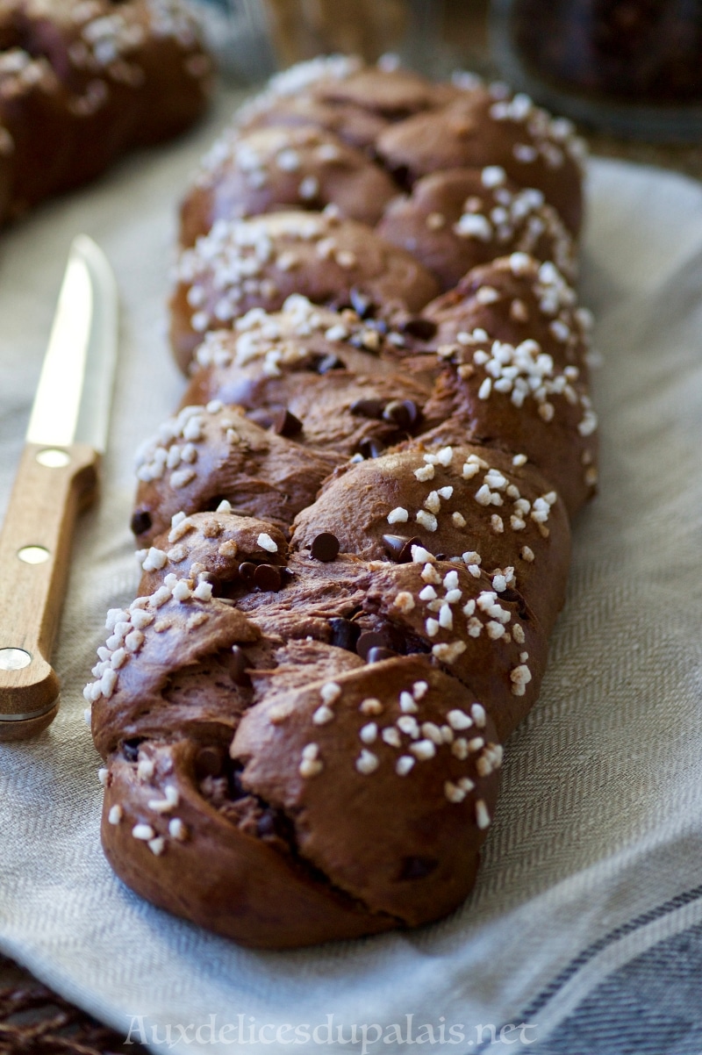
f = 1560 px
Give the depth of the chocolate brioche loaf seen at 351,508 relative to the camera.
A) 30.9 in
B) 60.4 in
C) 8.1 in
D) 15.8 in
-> D
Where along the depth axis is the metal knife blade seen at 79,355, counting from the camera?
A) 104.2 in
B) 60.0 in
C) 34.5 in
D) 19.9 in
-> D
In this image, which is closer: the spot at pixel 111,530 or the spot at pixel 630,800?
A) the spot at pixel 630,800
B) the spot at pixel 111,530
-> A
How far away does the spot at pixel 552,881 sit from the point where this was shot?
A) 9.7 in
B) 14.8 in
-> B
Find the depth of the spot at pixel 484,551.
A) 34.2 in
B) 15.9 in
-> B
